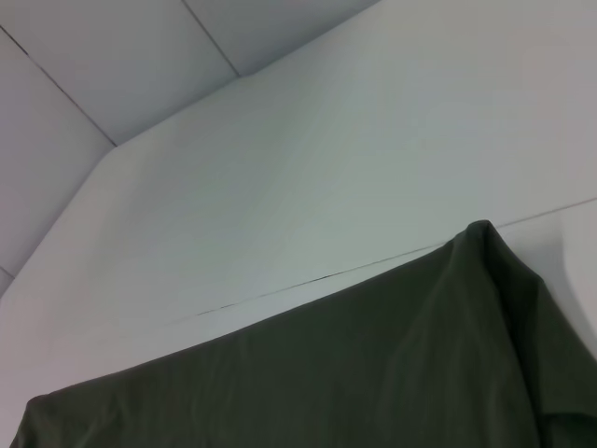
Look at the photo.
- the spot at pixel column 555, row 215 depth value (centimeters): 38.0
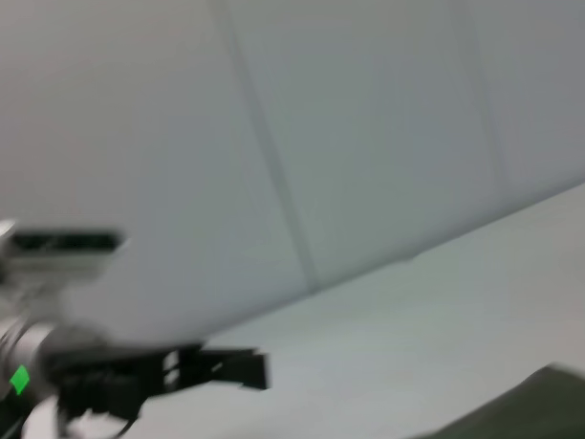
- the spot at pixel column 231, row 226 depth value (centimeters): 85.4
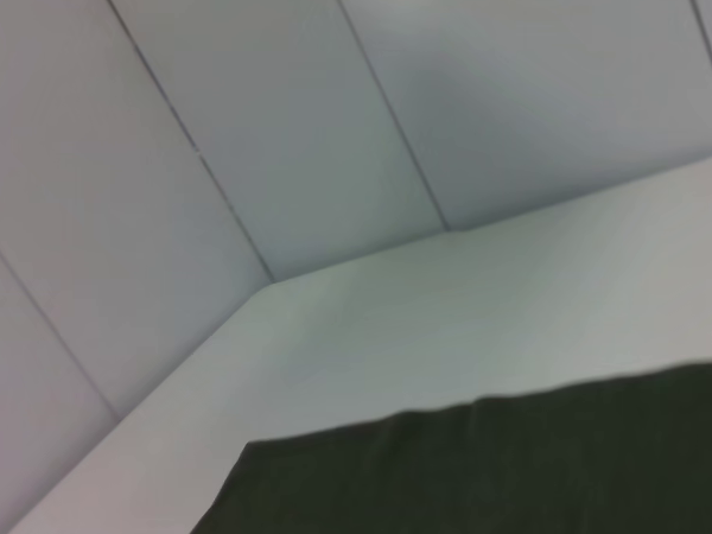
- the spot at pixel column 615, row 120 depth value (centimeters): 88.8
